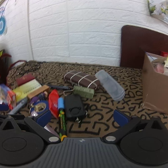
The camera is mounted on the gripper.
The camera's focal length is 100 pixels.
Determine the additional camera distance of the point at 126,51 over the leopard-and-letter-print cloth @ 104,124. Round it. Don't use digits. twenty-nine centimetres
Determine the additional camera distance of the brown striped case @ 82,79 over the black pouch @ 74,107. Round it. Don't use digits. ten centimetres
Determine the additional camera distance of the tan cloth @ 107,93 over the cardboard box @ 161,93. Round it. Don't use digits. twelve centimetres
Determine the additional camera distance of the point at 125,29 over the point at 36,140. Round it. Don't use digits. thirty-nine centimetres
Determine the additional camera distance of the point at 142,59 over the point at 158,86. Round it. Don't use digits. thirty centimetres
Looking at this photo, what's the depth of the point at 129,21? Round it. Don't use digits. forty-two centimetres
